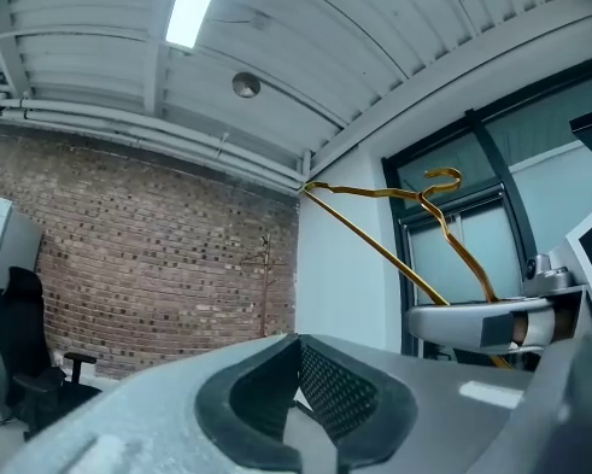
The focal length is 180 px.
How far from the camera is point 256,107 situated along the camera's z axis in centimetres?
146.9

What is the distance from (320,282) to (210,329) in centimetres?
107.8

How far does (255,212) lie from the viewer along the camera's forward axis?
1.93m

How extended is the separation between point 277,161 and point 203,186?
2.907 ft

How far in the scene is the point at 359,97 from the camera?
1.30 metres

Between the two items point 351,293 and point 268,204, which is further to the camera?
point 268,204

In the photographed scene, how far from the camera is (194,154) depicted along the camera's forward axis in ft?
5.06

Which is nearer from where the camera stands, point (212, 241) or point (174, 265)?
point (174, 265)

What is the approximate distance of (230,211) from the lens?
177.4 cm

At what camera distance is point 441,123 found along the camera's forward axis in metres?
1.10

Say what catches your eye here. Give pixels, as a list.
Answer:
- hanger (392, 259)

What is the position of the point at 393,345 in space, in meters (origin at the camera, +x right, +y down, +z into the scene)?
(0.675, 0.739, 1.041)

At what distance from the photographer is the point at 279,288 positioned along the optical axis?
6.056ft

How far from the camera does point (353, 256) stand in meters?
1.41

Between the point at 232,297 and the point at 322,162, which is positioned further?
the point at 322,162

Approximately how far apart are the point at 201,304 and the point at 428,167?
7.533ft

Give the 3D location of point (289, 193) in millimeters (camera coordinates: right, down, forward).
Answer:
(-76, -552, 2277)

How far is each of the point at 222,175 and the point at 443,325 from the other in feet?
6.79
